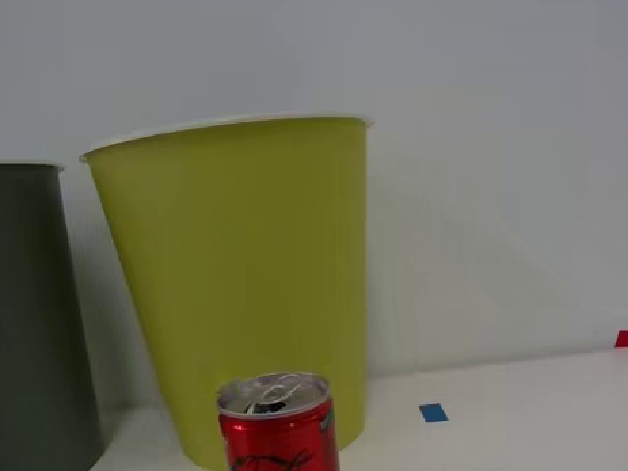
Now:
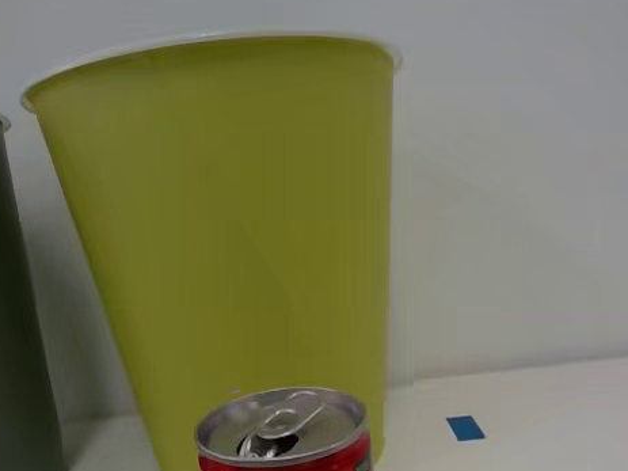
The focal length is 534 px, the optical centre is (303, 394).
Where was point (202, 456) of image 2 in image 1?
[221, 414]
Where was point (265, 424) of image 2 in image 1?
[263, 396]
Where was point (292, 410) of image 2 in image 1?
[281, 386]
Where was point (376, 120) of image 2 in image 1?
[349, 171]
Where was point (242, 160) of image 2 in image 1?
[247, 206]
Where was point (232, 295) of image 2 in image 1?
[240, 306]
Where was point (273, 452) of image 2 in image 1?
[267, 412]
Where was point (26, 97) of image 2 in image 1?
[83, 156]
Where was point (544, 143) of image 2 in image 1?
[500, 174]
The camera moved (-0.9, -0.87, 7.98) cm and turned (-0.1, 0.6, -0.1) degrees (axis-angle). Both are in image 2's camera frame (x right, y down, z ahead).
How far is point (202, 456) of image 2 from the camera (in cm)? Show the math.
Match in image 1: (221, 414)
Lens distortion: small
With the camera's turn undone = (221, 414) rotated by (0.1, -0.6, 0.1) degrees = (215, 413)
Disparity in y = 413 - 456 = -43 px
Pixels from centre = 413 - 394 = 19 px
Depth = (focal length × move down - pixels from centre × move ahead) / disparity = (534 × (-0.87) - 19 × 7.98) / (-43) = (-464.58 - 151.62) / (-43) = -616.2 / (-43) = 14.3 cm
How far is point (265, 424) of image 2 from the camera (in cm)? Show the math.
Match in image 1: (263, 396)
Lens distortion: small
With the camera's turn undone = (263, 396) rotated by (0.1, -0.6, 0.1) degrees = (257, 395)
Disparity in y = 395 - 424 = -29 px
Pixels from centre = 395 - 394 = 1 px
Depth = (focal length × move down - pixels from centre × move ahead) / disparity = (534 × (-0.87) - 1 × 7.98) / (-29) = (-464.58 - 7.98) / (-29) = -472.56 / (-29) = 16.3 cm
